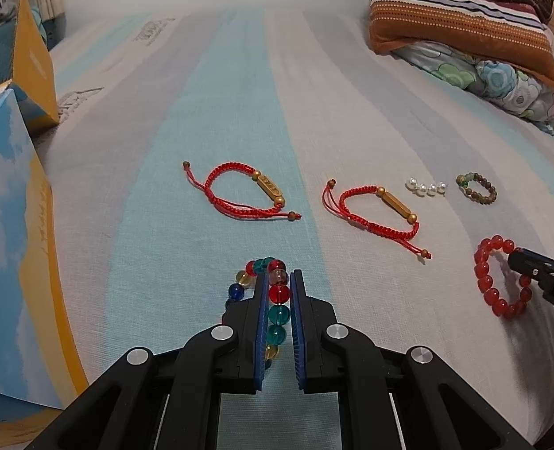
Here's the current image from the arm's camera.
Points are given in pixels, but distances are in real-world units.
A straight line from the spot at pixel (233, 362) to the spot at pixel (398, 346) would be 128 mm long.
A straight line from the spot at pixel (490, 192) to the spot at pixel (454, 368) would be 238 mm long.
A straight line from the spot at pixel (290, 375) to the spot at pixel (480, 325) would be 153 mm long.
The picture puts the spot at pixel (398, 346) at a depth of 150 mm.
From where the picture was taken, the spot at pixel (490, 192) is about 264 mm away.
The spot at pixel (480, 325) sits 159 mm from the camera.
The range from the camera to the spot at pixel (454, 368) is 140 mm.
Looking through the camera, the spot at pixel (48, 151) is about 249 mm away.
